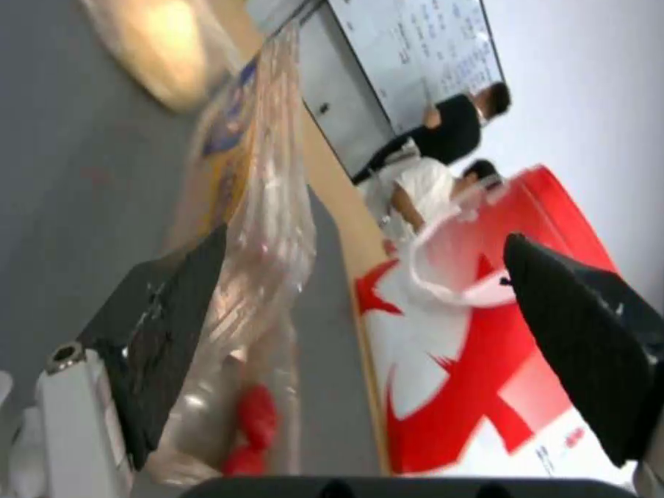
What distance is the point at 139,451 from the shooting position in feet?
0.257

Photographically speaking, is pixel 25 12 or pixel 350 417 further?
pixel 350 417

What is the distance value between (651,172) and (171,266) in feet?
14.211

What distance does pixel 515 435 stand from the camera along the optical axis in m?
0.341

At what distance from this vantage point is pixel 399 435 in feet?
1.355

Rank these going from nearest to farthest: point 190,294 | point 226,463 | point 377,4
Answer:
point 190,294
point 226,463
point 377,4

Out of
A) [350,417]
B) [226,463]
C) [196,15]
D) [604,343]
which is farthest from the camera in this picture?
[350,417]

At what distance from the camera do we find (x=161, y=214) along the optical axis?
26.0 centimetres

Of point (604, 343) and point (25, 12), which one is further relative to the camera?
point (25, 12)

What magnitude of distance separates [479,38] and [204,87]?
304.9 centimetres

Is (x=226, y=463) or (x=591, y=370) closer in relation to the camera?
(x=591, y=370)

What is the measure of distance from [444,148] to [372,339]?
2.121 metres

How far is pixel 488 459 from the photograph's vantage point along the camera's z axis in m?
0.350

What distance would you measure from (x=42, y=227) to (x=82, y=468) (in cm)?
16.6

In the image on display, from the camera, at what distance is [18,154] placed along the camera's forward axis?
7.27 inches

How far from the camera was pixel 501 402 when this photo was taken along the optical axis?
34.7 centimetres

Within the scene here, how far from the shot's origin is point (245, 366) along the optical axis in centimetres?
26.9

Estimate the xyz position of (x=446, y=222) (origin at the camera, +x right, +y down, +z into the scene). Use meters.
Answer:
(0.146, -0.026, 0.454)

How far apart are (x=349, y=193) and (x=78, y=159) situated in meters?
0.637

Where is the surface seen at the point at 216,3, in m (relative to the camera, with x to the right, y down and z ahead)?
(-0.186, -0.297, 0.573)

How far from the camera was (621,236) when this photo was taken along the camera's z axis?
3414 millimetres

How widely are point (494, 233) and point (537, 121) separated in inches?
124.72

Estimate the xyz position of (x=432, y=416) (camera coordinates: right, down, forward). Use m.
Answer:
(0.109, 0.137, 0.389)
